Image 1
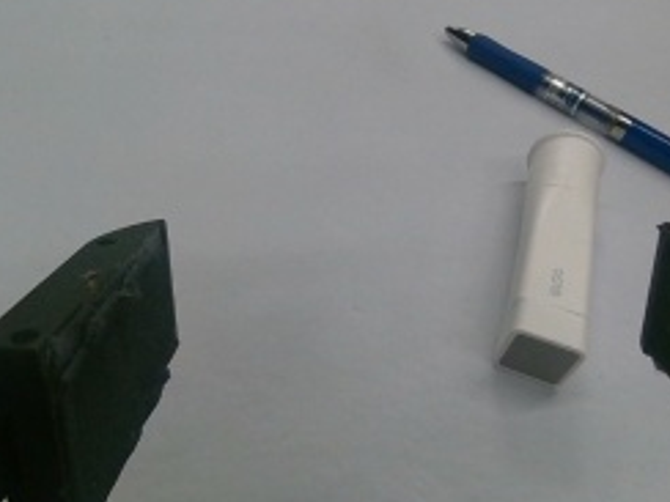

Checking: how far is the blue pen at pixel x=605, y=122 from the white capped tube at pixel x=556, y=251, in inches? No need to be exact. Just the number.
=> 4
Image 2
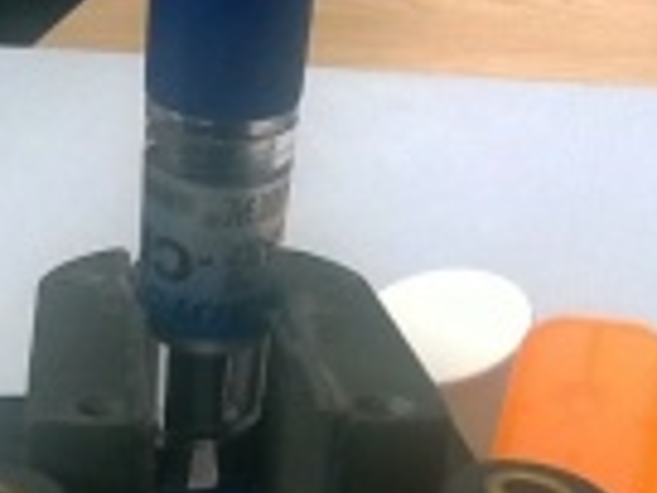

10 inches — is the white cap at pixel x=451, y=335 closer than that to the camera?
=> yes
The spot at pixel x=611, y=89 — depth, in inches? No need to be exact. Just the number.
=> 14
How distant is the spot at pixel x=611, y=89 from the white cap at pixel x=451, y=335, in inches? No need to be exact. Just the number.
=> 9
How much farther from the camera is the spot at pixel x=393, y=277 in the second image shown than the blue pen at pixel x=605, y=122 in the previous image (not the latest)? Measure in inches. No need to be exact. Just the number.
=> 3
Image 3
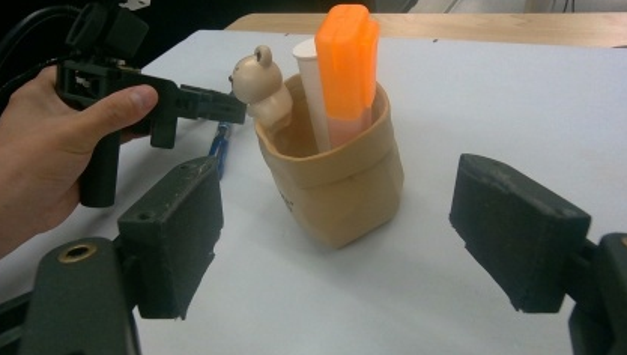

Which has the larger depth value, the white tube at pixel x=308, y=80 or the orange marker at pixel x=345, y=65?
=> white tube
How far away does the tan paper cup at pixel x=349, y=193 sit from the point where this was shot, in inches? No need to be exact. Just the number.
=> 6
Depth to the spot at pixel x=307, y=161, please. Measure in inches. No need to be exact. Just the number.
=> 6
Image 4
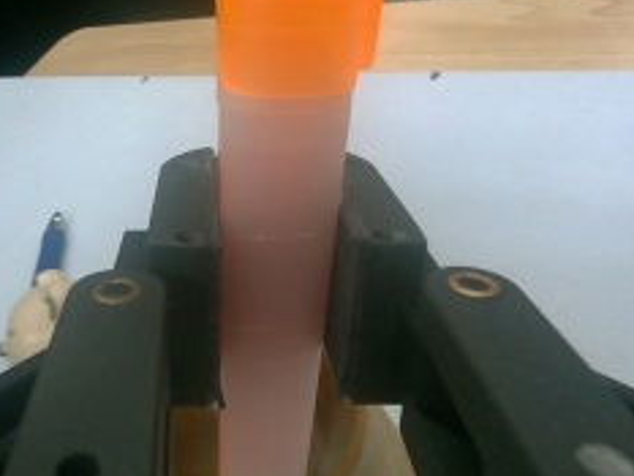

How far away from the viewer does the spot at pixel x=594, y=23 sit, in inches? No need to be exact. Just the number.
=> 13
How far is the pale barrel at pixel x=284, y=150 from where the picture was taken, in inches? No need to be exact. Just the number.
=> 3
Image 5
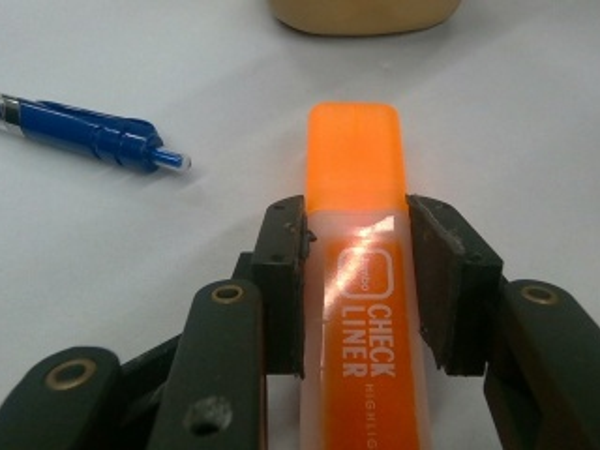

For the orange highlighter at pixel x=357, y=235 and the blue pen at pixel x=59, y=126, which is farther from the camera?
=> blue pen
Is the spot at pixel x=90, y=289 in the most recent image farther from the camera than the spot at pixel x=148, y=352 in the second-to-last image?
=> yes
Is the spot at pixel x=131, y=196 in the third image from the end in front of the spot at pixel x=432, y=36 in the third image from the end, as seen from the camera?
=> yes
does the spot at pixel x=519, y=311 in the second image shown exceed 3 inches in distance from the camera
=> yes
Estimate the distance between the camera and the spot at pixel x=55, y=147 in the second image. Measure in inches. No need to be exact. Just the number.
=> 18
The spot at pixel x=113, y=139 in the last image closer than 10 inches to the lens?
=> yes
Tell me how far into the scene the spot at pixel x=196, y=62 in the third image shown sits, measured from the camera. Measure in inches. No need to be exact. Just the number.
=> 18
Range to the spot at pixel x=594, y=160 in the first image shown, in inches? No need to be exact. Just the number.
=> 8
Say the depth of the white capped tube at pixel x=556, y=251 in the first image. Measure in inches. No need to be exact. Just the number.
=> 7
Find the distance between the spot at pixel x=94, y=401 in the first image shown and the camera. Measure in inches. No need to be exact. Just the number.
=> 3
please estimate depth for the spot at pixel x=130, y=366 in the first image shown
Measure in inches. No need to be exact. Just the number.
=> 3
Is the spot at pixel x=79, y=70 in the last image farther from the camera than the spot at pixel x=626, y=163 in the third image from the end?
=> no
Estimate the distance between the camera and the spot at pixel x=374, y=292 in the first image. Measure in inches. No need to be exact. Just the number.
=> 7
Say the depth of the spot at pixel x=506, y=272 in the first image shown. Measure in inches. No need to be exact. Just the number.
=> 8
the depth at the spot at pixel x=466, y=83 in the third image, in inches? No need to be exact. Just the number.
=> 10
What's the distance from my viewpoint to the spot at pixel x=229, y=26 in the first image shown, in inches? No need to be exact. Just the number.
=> 11
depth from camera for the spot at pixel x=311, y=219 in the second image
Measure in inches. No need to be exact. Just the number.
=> 14
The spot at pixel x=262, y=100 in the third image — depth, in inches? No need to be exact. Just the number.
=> 7
